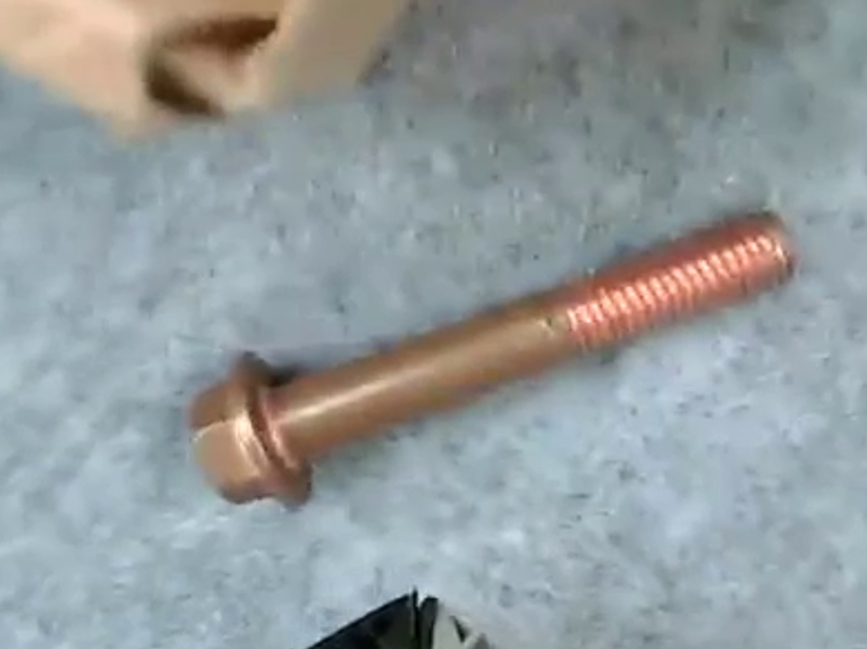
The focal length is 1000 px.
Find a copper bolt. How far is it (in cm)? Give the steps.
Pixel: (485, 356)
Edge pixels: (197, 451), (782, 282)
Apparent span = √((782 − 197)² + (451 − 282)²) = 609 px
Physical span ≈ 7.5 cm
Depth = focal length × physical span / apparent span = 1000 × 7.5 / 609 = 12.3 cm
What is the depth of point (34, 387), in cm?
13.3
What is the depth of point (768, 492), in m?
0.136
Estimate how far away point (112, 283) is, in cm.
12.7
